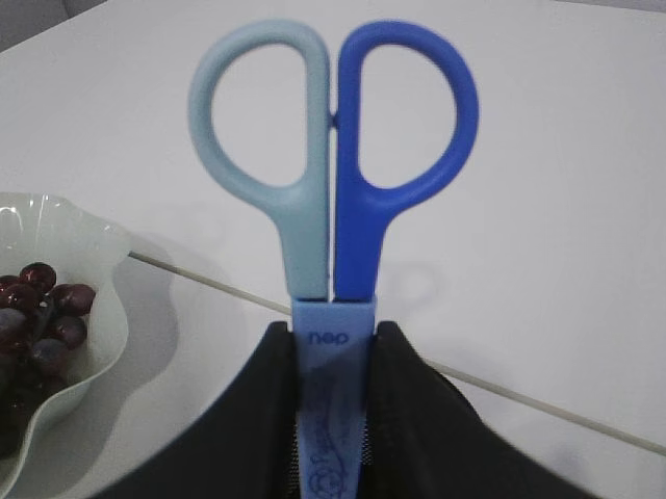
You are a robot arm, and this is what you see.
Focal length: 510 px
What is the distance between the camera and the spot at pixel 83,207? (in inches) 15.8in
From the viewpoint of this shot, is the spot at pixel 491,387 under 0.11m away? no
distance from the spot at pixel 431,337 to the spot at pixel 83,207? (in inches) 11.2in
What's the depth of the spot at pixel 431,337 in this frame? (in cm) 29.4cm
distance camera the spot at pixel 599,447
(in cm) 24.3cm
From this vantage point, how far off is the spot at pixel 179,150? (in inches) 17.8in
